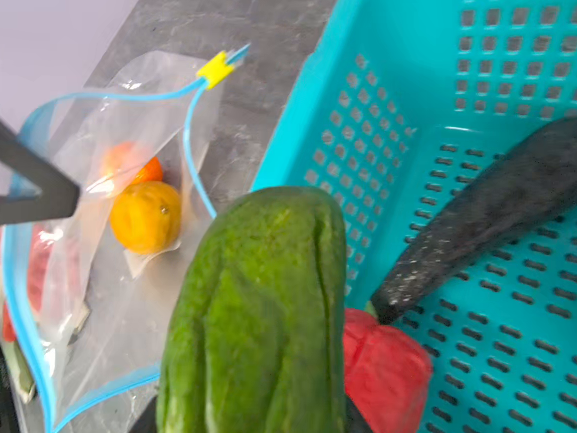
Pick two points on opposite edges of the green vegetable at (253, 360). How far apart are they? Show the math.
Real size ≈ 3.9 cm
Edges: (162, 360), (342, 360)
Size in the image = 342 − 162 = 180 px
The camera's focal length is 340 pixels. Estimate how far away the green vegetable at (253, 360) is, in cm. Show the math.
Distance from the camera = focal length × real size / size in the image = 340 × 3.9 / 180 = 7.4 cm
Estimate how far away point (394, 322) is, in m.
0.213
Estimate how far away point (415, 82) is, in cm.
20.3
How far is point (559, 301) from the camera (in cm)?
17.6
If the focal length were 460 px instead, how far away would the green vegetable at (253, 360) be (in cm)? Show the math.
Distance from the camera = focal length × real size / size in the image = 460 × 3.9 / 180 = 10.0 cm
